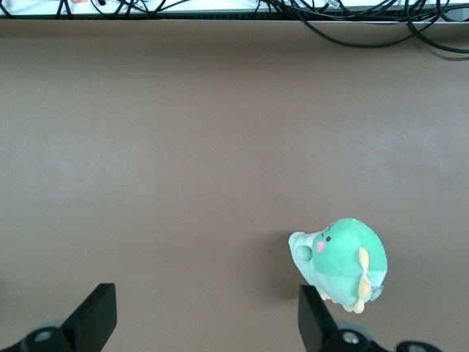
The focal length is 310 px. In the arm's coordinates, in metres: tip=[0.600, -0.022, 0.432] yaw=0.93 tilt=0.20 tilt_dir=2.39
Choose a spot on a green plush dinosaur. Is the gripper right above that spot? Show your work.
Green plush dinosaur: at (343, 262)
Where the gripper would land: (218, 228)
Error right in the picture ≈ 0.172 m
Error up in the picture ≈ -0.035 m
Picture right, in the arm's axes = (cos(yaw), sin(yaw)) = (cos(0.93), sin(0.93)) = (0.598, 0.802)
Picture up, in the arm's axes = (-sin(yaw), cos(yaw)) = (-0.802, 0.598)
Move = error right × picture right + error up × picture up = 0.172 × (0.598, 0.802) + (-0.035) × (-0.802, 0.598) = (0.131, 0.117) m
Target = tip + move = (0.600, -0.022) + (0.131, 0.117) = (0.731, 0.095) m
Distance to move = √(0.131² + 0.117²) = 0.176 m
Lined up (within 0.02 m)? 0.176 ≥ 0.02, so no
